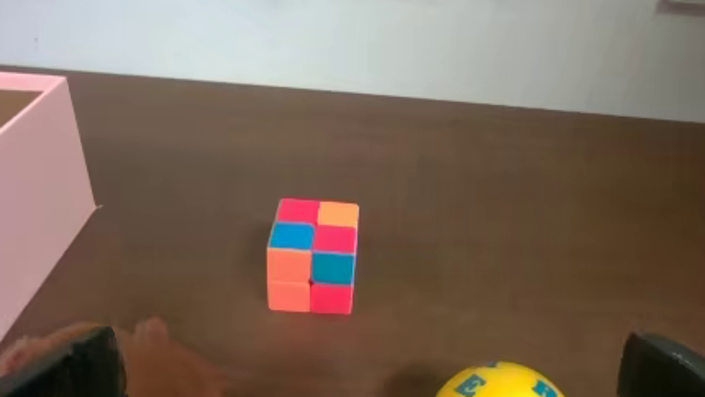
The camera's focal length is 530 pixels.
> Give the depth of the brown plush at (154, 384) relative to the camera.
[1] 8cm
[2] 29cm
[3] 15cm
[2]
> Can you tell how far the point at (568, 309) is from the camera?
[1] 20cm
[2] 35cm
[2]
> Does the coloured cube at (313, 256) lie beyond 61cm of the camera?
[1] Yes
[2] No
[2]
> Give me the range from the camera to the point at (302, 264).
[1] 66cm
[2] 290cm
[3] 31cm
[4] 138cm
[3]
